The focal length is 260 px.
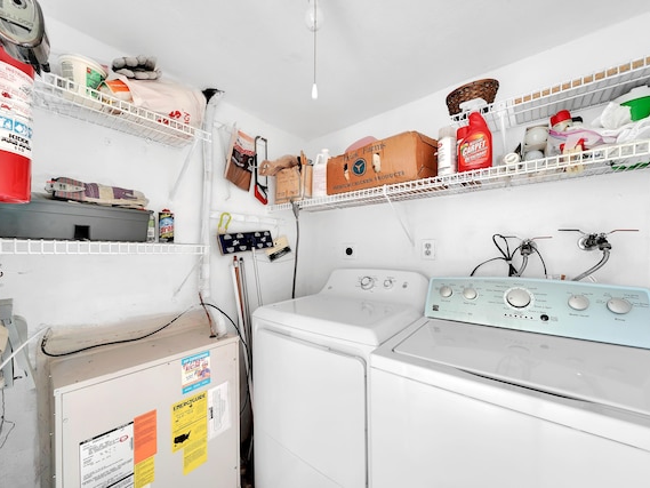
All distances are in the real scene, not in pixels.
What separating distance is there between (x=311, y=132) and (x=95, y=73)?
4.90 feet

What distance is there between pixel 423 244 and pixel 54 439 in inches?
75.0

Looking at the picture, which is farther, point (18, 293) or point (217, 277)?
point (217, 277)

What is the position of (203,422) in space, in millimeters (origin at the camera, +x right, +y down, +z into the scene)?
(-584, 855, 1253)

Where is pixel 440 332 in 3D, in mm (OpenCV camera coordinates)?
(503, 385, 1171)

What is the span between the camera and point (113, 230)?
1054 millimetres

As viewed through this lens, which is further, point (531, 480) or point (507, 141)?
point (507, 141)

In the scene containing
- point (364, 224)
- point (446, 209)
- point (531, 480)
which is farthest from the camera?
point (364, 224)

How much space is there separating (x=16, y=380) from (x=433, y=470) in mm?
1592

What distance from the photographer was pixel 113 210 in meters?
1.05

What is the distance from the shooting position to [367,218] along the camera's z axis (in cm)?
202

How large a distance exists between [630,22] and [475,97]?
26.9 inches

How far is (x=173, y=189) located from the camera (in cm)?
149

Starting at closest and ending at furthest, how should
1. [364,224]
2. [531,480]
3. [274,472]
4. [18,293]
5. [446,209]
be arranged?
[531,480] → [18,293] → [274,472] → [446,209] → [364,224]

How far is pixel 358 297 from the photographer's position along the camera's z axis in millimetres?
1743

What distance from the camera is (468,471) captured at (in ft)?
2.55

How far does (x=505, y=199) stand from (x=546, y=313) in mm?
638

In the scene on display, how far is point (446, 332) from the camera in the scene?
117 centimetres

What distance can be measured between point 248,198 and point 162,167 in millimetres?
580

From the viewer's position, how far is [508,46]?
1328 millimetres

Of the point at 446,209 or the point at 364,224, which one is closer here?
the point at 446,209

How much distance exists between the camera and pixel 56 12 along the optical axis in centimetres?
110

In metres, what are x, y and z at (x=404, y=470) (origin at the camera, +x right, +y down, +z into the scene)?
(0.27, 0.76, 0.90)
